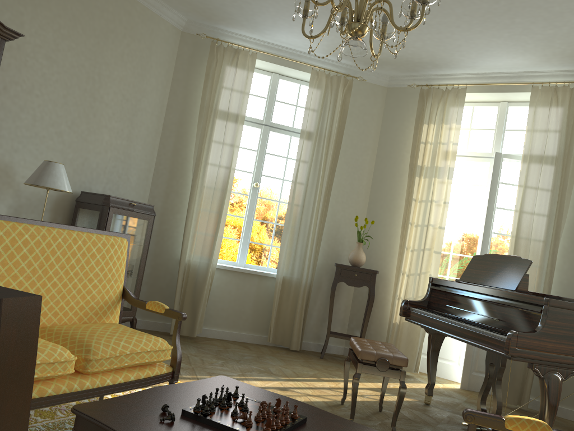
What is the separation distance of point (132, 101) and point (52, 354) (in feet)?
12.4

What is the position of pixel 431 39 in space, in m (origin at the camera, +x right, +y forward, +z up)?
(1.52, 5.20, 1.84)

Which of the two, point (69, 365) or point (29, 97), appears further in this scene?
point (29, 97)

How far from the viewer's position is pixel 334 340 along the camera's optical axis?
20.5 feet

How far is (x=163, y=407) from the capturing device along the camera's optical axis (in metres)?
1.84

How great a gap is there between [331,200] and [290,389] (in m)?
2.67

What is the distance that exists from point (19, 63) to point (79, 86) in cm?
60

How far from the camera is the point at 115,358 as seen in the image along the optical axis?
2.42 meters

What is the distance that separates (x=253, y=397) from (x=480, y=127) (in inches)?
199

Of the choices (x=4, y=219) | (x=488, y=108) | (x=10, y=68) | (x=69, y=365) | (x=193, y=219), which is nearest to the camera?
(x=69, y=365)

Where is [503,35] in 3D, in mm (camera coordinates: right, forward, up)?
(2116, 4856, 1760)

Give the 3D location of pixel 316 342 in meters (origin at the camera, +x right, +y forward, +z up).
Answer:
(0.37, 6.18, -1.58)

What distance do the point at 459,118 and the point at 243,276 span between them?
10.3ft

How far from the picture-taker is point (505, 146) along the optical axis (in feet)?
19.6

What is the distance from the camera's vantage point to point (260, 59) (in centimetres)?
610

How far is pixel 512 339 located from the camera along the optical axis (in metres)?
3.16

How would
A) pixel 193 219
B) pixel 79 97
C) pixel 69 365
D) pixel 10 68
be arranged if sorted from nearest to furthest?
pixel 69 365
pixel 10 68
pixel 79 97
pixel 193 219

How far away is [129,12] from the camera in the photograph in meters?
5.21

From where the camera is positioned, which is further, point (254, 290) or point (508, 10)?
point (254, 290)

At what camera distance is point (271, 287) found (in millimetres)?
6056

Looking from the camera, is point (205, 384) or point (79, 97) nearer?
point (205, 384)

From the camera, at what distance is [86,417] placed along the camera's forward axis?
5.54ft

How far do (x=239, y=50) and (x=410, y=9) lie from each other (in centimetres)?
373
